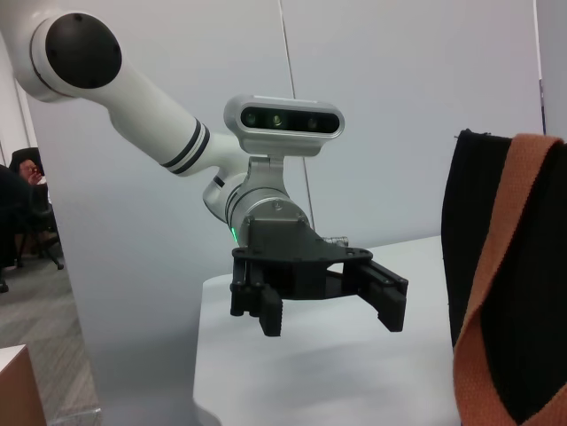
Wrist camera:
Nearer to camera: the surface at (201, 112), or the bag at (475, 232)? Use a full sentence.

Between the surface at (201, 112) and the bag at (475, 232), the one that comes first in depth is the bag at (475, 232).

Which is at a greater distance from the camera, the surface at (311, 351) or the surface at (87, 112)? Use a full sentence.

Comparing the surface at (311, 351) with the surface at (87, 112), the object at greater depth is the surface at (87, 112).

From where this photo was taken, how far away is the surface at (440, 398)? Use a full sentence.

The camera's distance to the surface at (440, 398) comes out to 43.6 cm.

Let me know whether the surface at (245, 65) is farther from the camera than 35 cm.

yes

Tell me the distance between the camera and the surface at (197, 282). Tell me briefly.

The depth of the surface at (197, 282) is 81.0 cm.

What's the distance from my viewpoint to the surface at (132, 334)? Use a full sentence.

In this image, the depth of the surface at (132, 334) is roughly 80.3 cm.

